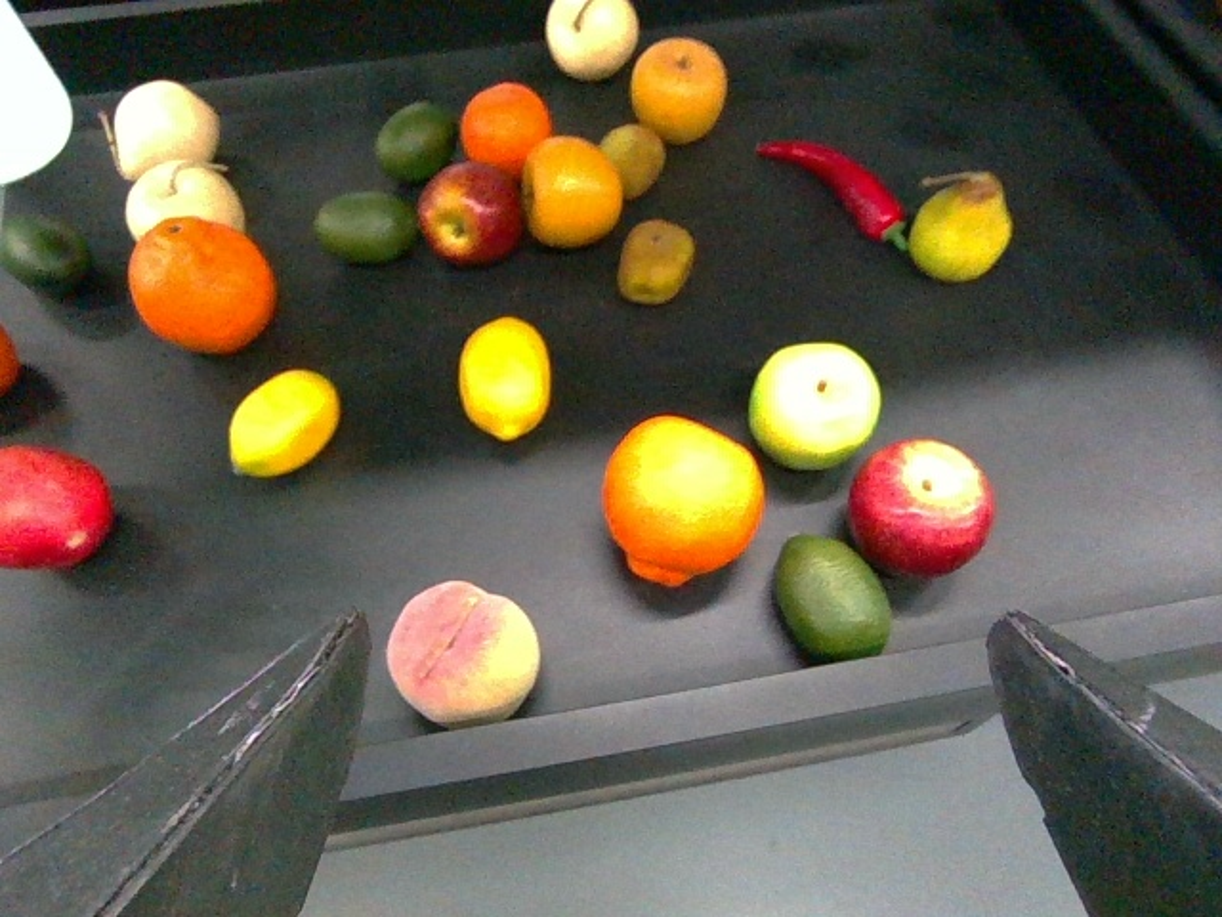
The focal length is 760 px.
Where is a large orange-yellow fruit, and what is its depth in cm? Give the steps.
Location: (680, 495)
Opposite edges: (644, 421), (718, 568)
Size in the image = sqrt((718 - 644)^2 + (568 - 421)^2) = 165 px
Real size ≈ 9.6 cm
Depth = focal length * real size / size in the image = 760 * 9.6 / 165 = 44.2 cm
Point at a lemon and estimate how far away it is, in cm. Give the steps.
Location: (503, 375)
Opposite edges: (504, 318), (504, 442)
Size in the image = 442 - 318 = 124 px
Real size ≈ 8.9 cm
Depth = focal length * real size / size in the image = 760 * 8.9 / 124 = 54.5 cm
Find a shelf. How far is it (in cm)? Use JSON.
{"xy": [1106, 363], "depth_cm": 56.0}
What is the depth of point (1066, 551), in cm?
48.3
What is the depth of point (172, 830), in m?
0.062
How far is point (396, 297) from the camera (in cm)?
61.3
